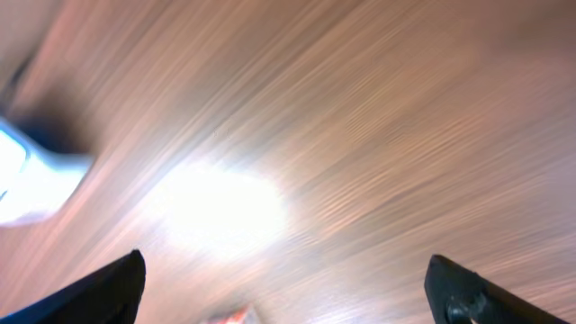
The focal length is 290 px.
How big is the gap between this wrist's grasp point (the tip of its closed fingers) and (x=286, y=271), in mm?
218

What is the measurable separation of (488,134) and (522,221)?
0.069m

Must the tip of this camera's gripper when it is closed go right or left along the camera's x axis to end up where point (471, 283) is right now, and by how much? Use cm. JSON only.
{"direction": "right", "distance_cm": 4.7}

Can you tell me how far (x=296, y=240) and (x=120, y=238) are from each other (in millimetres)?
257

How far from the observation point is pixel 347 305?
0.280 m

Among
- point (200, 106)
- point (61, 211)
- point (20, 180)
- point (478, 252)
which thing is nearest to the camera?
point (478, 252)

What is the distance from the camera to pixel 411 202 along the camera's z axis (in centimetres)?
23.8

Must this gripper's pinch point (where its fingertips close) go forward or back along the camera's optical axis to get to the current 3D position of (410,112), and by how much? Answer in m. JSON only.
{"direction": "forward", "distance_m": 0.130}

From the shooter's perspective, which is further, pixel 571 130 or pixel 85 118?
pixel 85 118

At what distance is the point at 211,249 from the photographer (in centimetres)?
33.2

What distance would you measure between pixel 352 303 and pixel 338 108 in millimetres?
185

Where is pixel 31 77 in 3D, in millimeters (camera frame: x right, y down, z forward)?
(-342, -112, 389)

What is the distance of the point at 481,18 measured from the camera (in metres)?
0.196

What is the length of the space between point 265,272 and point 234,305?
69 millimetres

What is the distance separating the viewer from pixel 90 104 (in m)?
0.359

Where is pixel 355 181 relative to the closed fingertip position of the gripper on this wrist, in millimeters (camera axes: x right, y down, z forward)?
(61, -17, 157)

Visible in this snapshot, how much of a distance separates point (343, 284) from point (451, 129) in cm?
16.9

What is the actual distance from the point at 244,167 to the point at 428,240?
178 mm

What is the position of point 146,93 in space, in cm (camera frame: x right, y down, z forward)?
(-15.4, -7.5, 32.1)

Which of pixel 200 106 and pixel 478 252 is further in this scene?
pixel 200 106

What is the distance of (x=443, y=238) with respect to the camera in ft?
0.769

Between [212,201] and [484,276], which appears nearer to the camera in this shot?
[484,276]

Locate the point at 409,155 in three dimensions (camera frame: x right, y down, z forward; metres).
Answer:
(0.098, -0.005, 0.231)

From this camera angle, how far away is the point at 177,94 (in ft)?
1.000

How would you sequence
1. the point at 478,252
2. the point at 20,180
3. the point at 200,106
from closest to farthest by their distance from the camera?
the point at 478,252, the point at 200,106, the point at 20,180

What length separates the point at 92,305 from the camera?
0.230 feet

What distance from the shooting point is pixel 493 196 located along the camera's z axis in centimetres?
21.5
